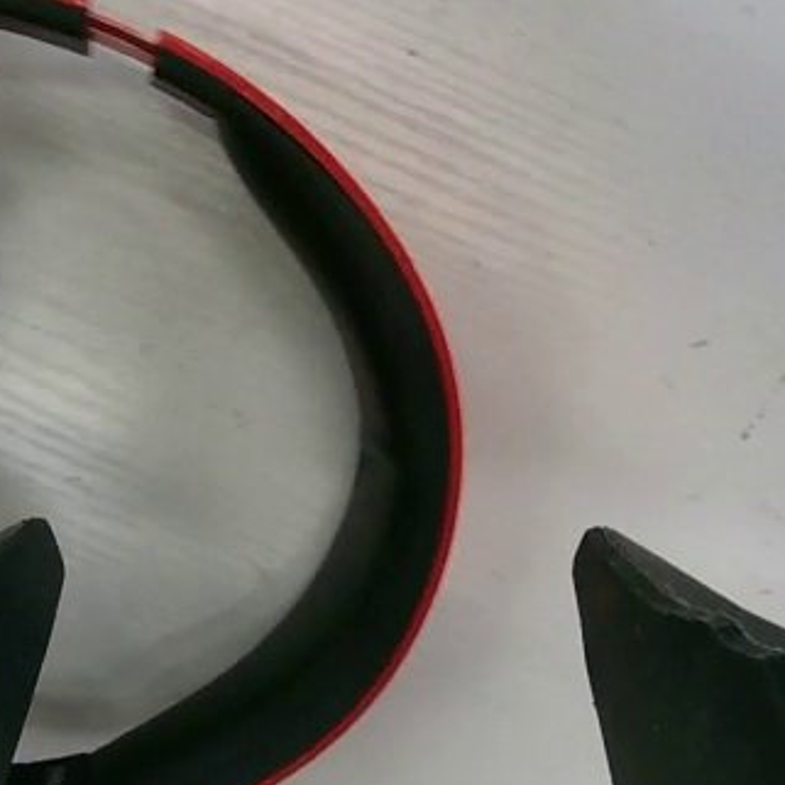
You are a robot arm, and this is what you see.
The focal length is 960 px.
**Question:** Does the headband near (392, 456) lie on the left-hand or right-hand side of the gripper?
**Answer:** Right.

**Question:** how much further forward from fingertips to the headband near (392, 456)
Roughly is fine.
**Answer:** About 2 in.

